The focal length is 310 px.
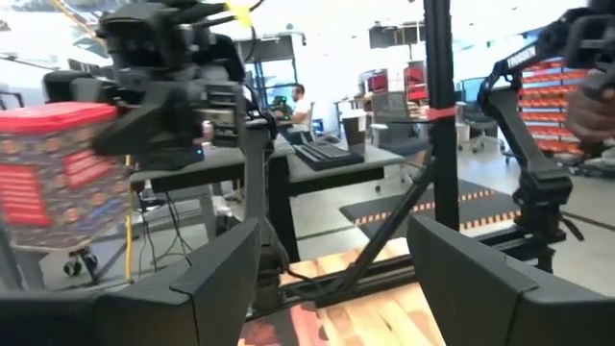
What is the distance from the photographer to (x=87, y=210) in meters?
0.20

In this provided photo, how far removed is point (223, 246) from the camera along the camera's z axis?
7.9cm

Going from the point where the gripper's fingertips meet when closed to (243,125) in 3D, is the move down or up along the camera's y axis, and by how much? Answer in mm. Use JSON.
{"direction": "up", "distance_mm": 62}

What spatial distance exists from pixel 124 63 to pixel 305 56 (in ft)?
14.62

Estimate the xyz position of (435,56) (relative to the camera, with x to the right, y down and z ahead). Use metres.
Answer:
(0.206, -0.196, 0.507)

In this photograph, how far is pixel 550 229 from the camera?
65.2 centimetres

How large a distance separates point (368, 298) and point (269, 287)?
18.4cm

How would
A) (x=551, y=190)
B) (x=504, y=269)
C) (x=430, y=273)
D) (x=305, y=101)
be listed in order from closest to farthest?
(x=504, y=269), (x=430, y=273), (x=551, y=190), (x=305, y=101)

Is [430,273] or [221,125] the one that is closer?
[430,273]

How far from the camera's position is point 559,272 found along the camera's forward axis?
1.72 m

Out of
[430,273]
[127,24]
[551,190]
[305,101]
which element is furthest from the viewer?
[305,101]

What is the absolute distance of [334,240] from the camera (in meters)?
2.46

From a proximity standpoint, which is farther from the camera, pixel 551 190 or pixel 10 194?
pixel 551 190

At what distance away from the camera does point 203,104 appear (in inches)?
10.29

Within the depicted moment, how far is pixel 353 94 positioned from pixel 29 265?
4050 millimetres

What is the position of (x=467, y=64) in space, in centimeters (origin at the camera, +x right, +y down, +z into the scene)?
(219.0, -154.7, 429.8)

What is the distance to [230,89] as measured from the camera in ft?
0.84

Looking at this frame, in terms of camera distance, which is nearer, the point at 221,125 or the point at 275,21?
the point at 221,125

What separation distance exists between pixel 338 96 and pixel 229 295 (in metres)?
4.72

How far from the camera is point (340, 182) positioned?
941 mm

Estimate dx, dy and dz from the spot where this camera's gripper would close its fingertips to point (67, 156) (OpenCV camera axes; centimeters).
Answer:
(-15.9, -3.1, 7.9)

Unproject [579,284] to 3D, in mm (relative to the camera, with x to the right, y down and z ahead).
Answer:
(1411, 564, 1610)

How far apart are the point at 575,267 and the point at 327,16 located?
402.1 centimetres

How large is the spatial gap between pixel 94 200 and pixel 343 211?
2.87 metres

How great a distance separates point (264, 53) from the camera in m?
4.31

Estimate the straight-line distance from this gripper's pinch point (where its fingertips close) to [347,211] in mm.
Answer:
2935

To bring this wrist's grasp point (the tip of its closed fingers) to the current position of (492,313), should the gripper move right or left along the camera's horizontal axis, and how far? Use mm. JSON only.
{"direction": "right", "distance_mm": 28}
